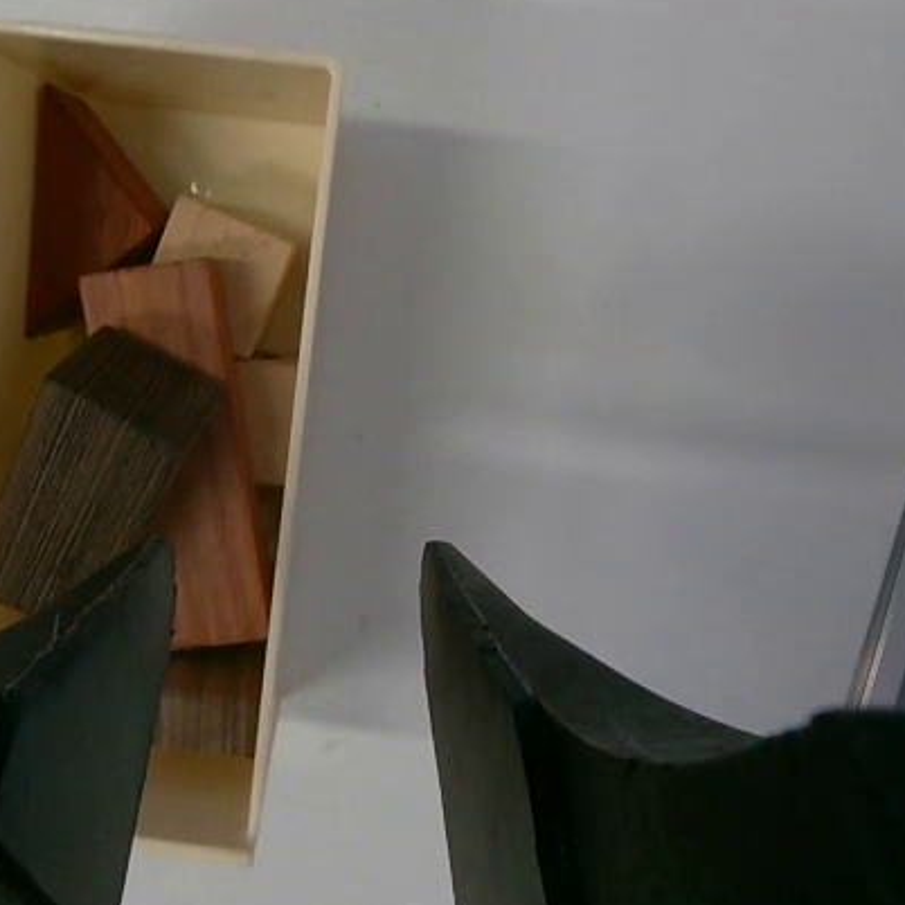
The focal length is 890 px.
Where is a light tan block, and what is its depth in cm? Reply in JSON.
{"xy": [226, 269], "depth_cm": 20.7}
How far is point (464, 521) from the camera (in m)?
0.253
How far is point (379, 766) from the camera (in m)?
0.269
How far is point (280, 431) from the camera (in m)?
0.214
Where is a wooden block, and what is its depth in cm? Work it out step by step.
Pixel: (151, 397)
Opposite edges: (23, 610), (155, 346)
Span in the image = sqrt((155 - 23)^2 + (610 - 346)^2) = 295 px
Physical span: about 6.5 cm
Depth = focal length * physical span / span in the image = 890 * 6.5 / 295 = 19.6 cm
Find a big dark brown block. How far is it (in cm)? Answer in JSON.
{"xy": [88, 487], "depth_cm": 18.0}
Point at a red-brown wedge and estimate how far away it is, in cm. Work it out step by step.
Pixel: (73, 194)
Opposite edges: (33, 210), (165, 218)
Span in the image = sqrt((165 - 33)^2 + (218 - 210)^2) = 132 px
Physical span: about 3.1 cm
Depth = focal length * physical span / span in the image = 890 * 3.1 / 132 = 20.9 cm
